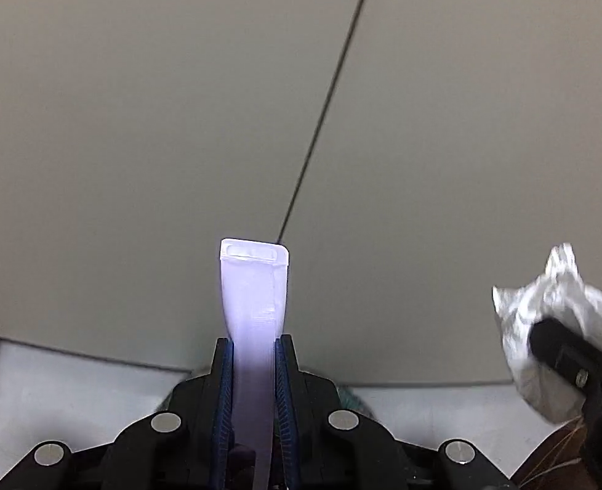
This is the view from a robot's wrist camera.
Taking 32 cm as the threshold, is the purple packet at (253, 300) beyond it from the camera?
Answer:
nope
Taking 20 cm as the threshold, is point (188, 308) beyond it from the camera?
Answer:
yep
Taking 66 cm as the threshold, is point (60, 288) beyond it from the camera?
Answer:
nope
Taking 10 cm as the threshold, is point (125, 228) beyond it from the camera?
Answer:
yep
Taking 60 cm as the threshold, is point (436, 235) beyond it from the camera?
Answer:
nope
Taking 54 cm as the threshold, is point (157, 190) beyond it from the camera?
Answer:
nope
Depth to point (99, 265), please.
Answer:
I'd estimate 30.4 cm.
